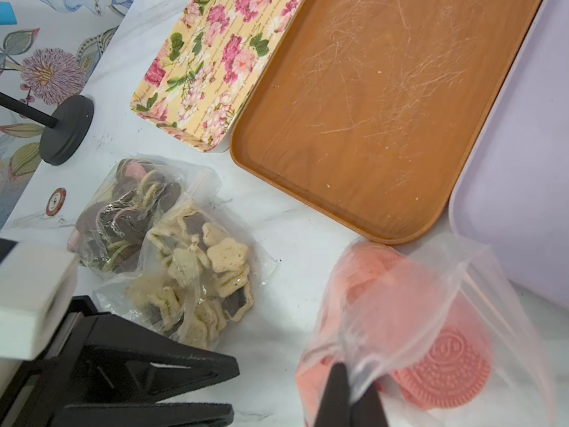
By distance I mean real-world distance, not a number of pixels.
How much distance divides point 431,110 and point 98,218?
0.333m

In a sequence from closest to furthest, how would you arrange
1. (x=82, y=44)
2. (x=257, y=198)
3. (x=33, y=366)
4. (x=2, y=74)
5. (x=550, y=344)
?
(x=550, y=344) < (x=33, y=366) < (x=257, y=198) < (x=2, y=74) < (x=82, y=44)

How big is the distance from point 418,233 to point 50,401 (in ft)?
0.661

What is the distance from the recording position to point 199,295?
28.0cm

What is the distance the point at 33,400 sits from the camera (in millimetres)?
183

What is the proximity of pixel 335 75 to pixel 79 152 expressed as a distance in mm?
439

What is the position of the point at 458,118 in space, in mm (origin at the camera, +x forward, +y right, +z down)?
(211, 122, -62)

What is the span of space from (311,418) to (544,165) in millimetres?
178

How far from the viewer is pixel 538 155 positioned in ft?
0.567

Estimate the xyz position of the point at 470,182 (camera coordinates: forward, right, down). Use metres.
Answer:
(0.192, 0.118, -0.018)

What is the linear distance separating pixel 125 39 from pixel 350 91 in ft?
1.596

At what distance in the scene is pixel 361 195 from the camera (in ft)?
0.796

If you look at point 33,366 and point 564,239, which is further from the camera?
point 33,366

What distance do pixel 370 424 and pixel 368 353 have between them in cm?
2.5

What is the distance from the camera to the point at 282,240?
27.9 centimetres

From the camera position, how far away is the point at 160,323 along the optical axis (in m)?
0.297

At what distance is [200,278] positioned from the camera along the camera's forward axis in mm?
282

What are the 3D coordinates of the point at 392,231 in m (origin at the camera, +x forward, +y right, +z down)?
(0.220, 0.075, 0.012)

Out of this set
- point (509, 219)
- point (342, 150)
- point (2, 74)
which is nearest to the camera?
point (509, 219)

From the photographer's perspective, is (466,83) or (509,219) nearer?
(509,219)

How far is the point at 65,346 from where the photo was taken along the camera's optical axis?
0.664ft

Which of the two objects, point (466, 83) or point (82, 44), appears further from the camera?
point (82, 44)

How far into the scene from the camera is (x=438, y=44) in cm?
23.8
